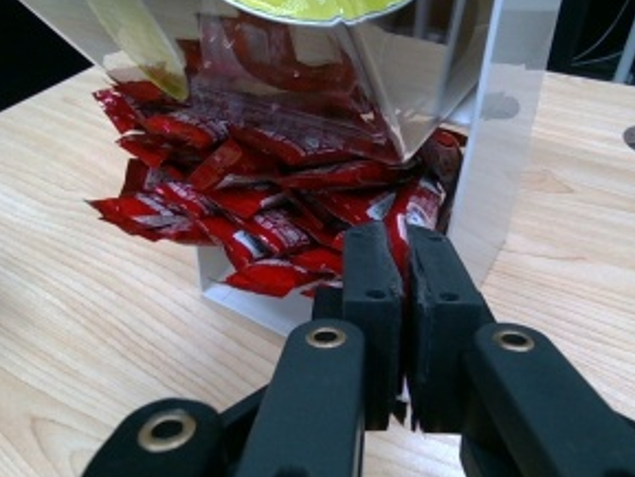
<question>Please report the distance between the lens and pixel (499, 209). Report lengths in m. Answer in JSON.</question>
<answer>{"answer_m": 0.232}</answer>
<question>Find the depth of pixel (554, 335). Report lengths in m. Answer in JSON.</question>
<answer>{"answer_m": 0.233}</answer>
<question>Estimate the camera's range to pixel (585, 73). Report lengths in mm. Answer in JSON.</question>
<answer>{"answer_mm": 1631}</answer>
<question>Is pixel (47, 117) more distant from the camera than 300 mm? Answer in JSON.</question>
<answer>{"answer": true}</answer>
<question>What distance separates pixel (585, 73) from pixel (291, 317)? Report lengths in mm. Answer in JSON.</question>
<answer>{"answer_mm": 1791}</answer>
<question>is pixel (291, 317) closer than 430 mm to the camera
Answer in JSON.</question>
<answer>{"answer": true}</answer>
